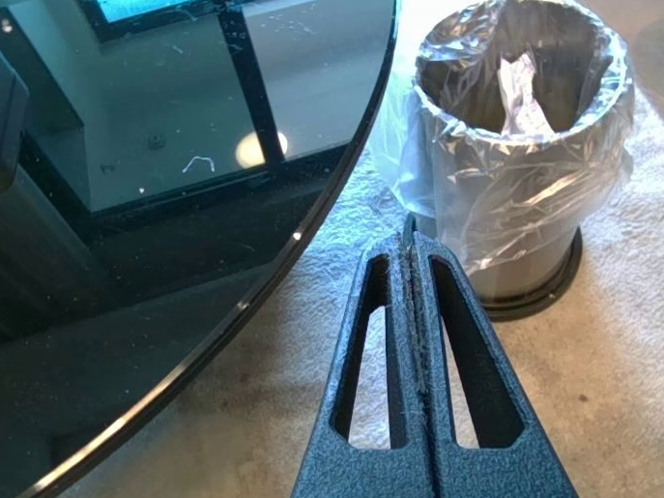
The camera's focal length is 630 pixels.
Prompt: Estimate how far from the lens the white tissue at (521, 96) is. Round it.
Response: roughly 67 cm

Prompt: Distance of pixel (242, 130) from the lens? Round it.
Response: roughly 39 cm

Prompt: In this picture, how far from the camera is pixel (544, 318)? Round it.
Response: roughly 76 cm

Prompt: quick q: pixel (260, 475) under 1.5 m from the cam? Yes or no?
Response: yes

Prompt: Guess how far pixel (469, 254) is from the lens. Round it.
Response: roughly 59 cm

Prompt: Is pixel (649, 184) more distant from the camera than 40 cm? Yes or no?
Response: yes

